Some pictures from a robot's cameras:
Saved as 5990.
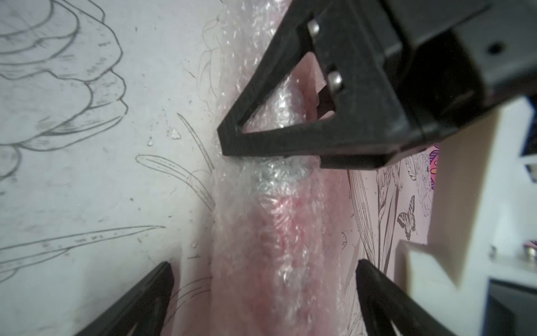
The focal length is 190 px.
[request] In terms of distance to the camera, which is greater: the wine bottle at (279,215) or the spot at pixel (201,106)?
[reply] The spot at pixel (201,106).
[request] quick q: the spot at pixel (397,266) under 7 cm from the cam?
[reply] No.
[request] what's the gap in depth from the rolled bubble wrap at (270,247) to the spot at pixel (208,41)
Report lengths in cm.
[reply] Around 4.3 cm.
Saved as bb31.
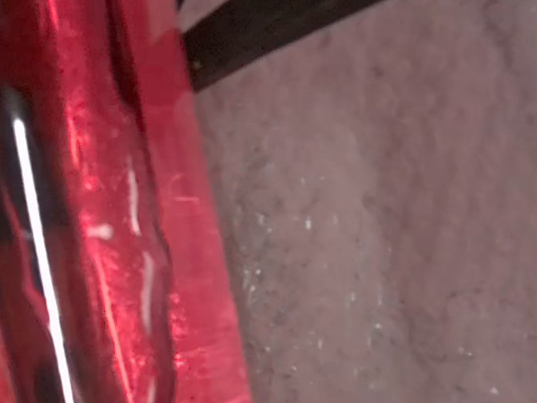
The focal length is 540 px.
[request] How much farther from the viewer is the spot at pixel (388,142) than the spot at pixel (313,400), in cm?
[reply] Around 2.7 cm.
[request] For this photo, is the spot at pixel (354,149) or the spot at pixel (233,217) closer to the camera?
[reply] The spot at pixel (233,217).
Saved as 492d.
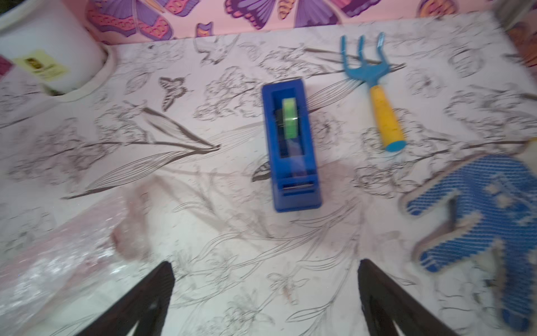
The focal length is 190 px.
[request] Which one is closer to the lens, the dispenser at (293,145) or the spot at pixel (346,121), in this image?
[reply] The dispenser at (293,145).
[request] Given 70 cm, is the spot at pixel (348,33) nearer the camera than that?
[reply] Yes.
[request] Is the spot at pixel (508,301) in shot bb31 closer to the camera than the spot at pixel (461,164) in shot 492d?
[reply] Yes.
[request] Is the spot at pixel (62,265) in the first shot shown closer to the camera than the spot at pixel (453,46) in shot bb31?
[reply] Yes.
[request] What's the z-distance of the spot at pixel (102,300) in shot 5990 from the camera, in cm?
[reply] Around 9.0 cm.
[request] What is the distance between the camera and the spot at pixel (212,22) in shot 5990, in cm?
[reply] Around 13.7 cm.
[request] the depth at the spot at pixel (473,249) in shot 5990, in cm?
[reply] Around 6.2 cm.
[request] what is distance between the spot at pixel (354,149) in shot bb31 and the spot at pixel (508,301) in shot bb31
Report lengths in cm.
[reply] Around 6.1 cm.
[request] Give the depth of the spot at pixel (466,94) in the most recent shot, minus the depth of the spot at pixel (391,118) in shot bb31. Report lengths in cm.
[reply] 10.9 cm.
